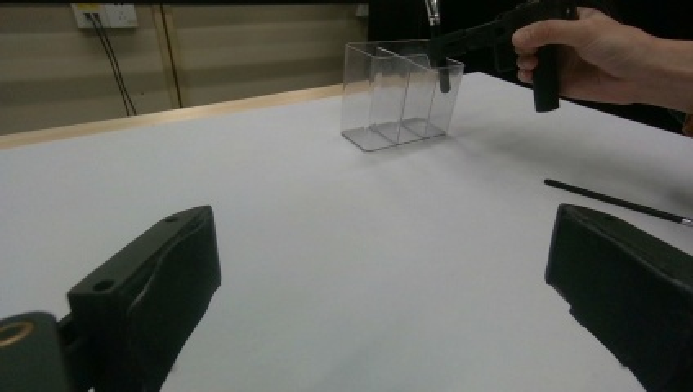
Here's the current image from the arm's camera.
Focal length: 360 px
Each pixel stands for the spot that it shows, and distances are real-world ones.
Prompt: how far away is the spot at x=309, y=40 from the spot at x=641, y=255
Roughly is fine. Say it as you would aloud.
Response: one hundred seventy-six centimetres

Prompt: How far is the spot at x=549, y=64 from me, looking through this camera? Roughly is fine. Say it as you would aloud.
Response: thirty-six centimetres

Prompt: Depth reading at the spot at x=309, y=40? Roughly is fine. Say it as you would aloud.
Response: one hundred sixty-five centimetres

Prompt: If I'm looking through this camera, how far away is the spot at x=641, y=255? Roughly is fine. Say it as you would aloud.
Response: seven centimetres

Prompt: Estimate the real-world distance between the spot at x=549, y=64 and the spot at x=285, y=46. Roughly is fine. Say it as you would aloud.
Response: one hundred forty-three centimetres

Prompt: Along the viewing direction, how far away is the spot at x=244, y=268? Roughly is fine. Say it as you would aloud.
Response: twenty-three centimetres

